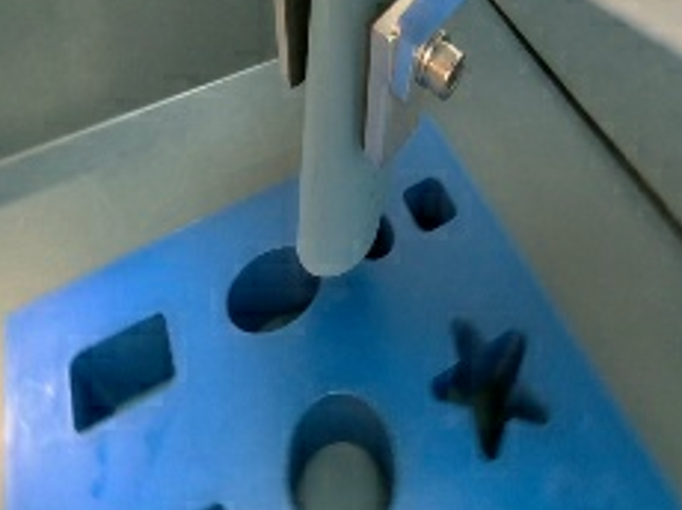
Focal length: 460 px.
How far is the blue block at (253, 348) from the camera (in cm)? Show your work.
True size ≈ 24.7 cm
Opposite edges: (7, 348), (576, 348)
Size in pixels = 576 - 7 = 569 px
Depth = focal length * true size / size in pixels = 460 * 24.7 / 569 = 20.0 cm
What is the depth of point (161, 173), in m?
0.318
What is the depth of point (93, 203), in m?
0.308
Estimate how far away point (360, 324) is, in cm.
20.3
